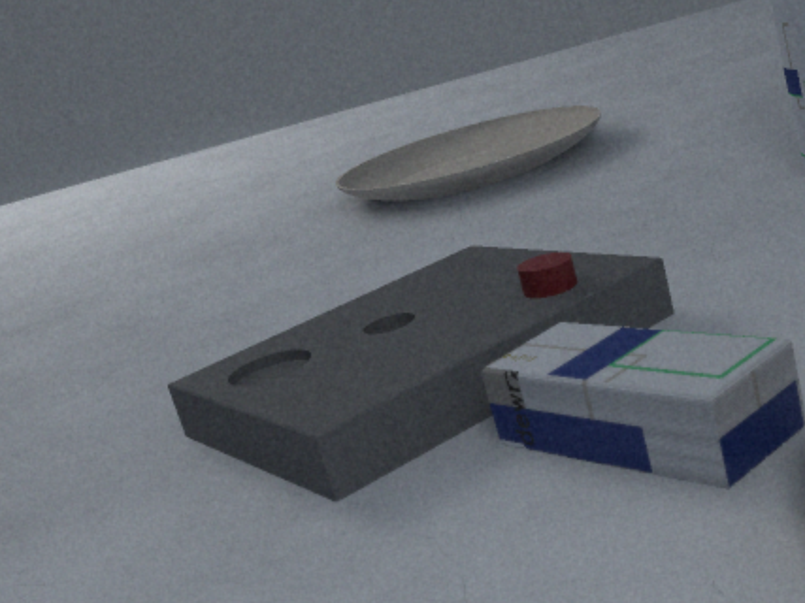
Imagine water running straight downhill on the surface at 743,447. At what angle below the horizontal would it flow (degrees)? 90
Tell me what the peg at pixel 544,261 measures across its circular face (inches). 0.6
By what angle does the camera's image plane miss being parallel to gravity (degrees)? 15
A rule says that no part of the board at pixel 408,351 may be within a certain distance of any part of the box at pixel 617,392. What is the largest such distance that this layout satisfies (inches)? 0.6
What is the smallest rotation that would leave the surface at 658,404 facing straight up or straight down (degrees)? 89
